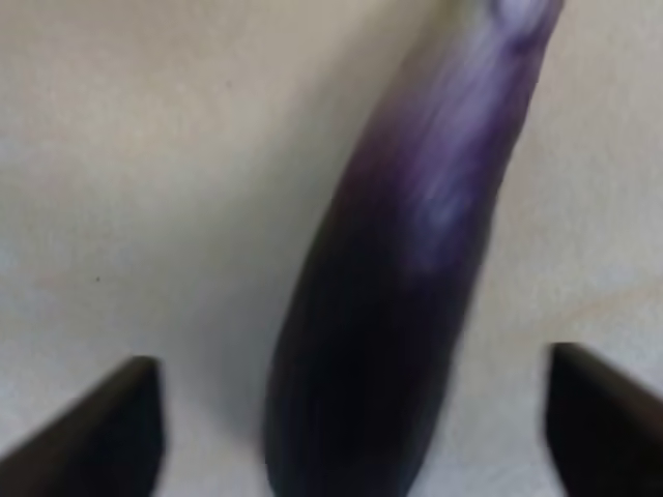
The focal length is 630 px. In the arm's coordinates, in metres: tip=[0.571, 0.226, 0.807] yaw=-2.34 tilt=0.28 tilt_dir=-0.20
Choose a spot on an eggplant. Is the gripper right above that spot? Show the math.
Eggplant: pixel (333, 416)
Spot straight below the gripper: (365, 356)
Gap right in the picture ≈ -0.007 m
Gap up in the picture ≈ -0.015 m
Picture right, in the arm's axes = (cos(yaw), sin(yaw)) = (cos(-2.34), sin(-2.34)) = (-0.696, -0.718)
Picture up, in the arm's axes = (-sin(yaw), cos(yaw)) = (0.718, -0.696)
Move = gap right × picture right + gap up × picture up = -0.007 × (-0.696, -0.718) + (-0.015) × (0.718, -0.696) = (-0.006, 0.015) m
Target = tip + move = (0.571, 0.226) + (-0.006, 0.015) = (0.565, 0.241) m
Distance to move = √((-0.006)² + 0.015²) = 0.016 m
Lined up (within 0.02 m)? 0.016 < 0.02, so yes
